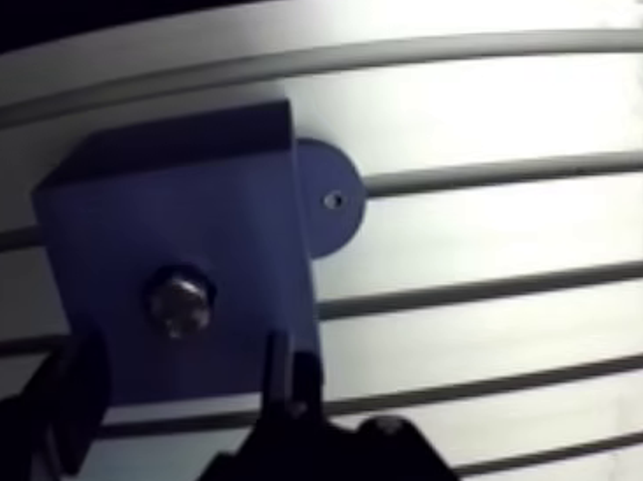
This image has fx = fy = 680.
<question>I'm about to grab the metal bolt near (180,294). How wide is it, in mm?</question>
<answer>18 millimeters wide.</answer>
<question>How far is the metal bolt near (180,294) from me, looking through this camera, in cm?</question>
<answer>It's about 18.2 centimeters away.</answer>
